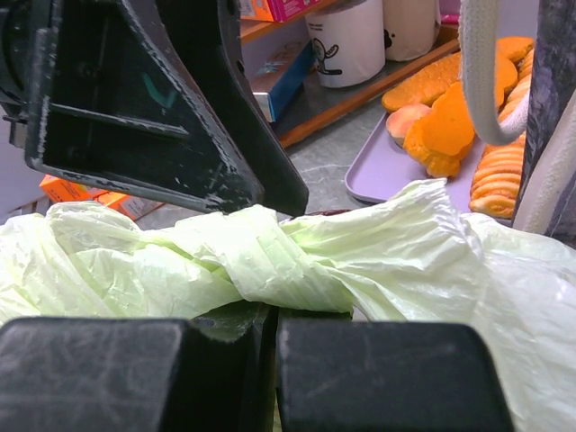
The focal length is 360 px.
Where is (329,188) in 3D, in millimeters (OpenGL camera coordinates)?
(42, 31, -433)

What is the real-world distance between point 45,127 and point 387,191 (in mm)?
337

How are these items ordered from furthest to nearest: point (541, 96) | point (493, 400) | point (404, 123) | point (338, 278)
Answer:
1. point (404, 123)
2. point (541, 96)
3. point (338, 278)
4. point (493, 400)

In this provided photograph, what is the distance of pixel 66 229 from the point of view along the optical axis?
0.111 meters

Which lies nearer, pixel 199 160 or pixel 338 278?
pixel 338 278

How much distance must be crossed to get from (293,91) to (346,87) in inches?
4.11

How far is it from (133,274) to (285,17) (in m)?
0.419

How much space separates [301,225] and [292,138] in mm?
411

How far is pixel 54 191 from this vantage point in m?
0.464

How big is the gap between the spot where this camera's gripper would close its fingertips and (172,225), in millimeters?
350

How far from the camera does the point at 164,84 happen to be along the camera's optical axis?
0.393 feet

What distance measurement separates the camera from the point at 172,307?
0.094 metres

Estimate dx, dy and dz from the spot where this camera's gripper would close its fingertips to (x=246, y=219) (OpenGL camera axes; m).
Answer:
(-0.008, 0.017, 0.052)

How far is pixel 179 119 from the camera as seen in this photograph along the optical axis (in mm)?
120

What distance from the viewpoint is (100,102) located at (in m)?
0.129

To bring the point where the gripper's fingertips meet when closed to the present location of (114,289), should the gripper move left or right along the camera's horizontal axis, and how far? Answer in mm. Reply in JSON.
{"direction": "left", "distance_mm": 47}

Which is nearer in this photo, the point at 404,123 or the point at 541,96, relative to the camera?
the point at 541,96

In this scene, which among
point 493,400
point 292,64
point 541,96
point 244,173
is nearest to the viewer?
point 493,400

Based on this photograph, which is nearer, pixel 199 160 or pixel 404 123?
pixel 199 160

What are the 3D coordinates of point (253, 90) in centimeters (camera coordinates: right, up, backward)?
(-5.4, 15.9, -45.6)

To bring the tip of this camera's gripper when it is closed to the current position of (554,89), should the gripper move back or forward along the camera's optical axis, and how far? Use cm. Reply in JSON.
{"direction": "forward", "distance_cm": 3.2}

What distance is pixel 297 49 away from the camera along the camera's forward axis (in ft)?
1.729

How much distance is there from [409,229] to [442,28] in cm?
62.0

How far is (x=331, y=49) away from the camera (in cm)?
53.1

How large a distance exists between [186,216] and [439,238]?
412 mm

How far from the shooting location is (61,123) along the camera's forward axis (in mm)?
124

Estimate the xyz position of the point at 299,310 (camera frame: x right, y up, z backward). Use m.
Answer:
(0.001, -0.023, -0.085)
